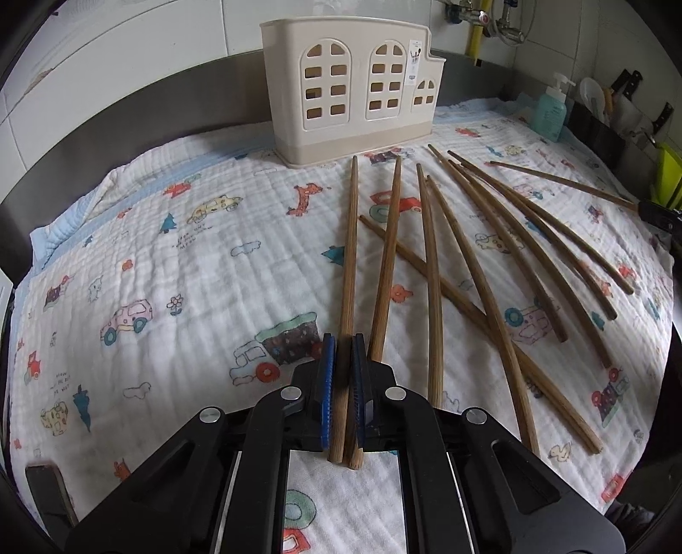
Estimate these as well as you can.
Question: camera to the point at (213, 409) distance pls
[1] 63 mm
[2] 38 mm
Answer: 1

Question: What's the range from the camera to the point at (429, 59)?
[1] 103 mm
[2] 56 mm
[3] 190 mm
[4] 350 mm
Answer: 3

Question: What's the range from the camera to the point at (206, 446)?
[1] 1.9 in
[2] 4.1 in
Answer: 1

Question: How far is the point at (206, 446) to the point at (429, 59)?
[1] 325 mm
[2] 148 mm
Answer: 1

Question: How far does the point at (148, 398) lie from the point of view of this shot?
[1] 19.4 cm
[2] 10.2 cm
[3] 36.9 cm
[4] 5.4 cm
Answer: 2

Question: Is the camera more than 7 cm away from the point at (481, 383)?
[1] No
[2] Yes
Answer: 2

